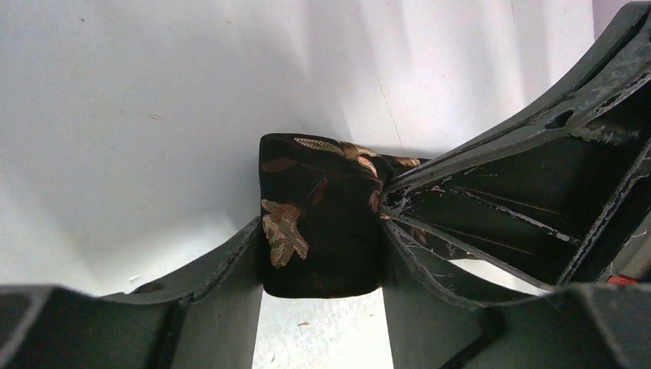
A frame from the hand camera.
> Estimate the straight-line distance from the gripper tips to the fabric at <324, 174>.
Approximately 40 mm.
